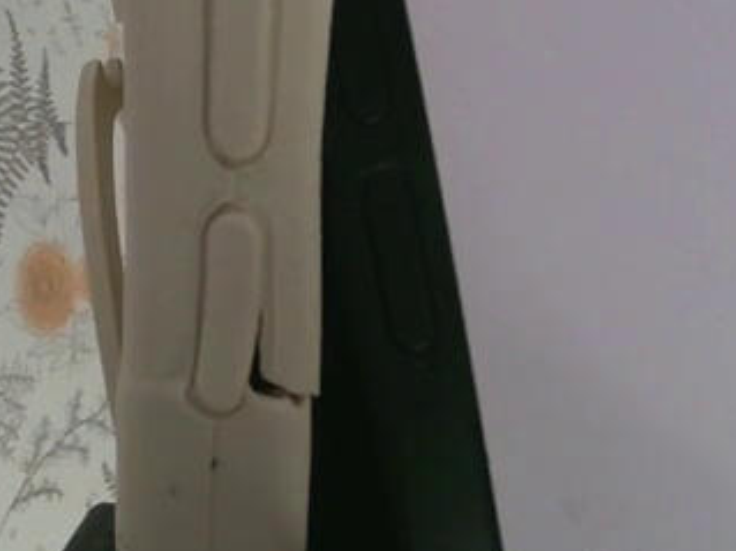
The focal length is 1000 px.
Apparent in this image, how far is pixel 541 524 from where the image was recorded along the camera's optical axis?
0.739 metres

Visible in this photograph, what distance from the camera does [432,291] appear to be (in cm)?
6.9

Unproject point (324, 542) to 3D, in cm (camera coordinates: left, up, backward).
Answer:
(0.3, -1.8, -6.8)

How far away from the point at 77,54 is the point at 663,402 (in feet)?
1.473

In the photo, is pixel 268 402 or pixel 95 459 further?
pixel 95 459

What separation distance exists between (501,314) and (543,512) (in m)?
0.140

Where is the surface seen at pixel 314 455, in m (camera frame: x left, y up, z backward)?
(0.004, -0.012, -0.068)

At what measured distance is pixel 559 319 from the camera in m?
0.714

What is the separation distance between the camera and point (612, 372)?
0.709 m

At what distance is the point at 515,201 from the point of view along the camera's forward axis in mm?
711

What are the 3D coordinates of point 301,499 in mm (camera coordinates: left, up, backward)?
(4, -13, -61)

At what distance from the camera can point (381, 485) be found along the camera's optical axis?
69 mm

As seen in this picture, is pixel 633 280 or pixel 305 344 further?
pixel 633 280

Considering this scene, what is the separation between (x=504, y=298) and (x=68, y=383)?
0.366 m

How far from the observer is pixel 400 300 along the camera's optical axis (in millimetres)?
68

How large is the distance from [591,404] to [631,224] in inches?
4.88

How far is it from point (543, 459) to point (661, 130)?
0.236 meters

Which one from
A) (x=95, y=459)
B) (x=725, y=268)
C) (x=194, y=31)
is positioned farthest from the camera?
(x=725, y=268)

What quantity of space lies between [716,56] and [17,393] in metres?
0.479

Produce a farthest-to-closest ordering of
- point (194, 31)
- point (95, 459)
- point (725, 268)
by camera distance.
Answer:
point (725, 268) > point (95, 459) > point (194, 31)

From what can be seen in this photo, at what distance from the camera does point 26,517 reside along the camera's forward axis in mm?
408

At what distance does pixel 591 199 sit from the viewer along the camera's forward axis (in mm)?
697
